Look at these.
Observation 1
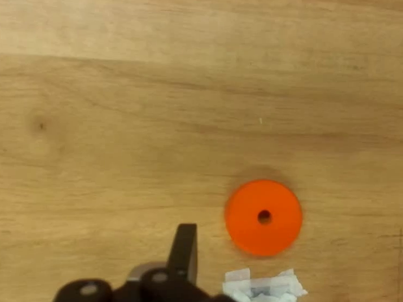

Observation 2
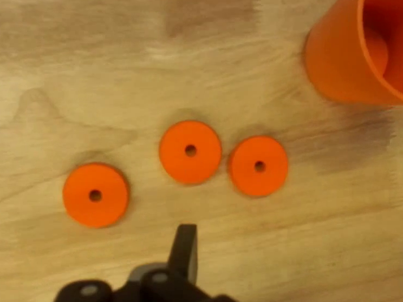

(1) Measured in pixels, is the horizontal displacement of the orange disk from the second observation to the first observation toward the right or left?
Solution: right
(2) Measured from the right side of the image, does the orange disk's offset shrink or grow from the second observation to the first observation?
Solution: shrink
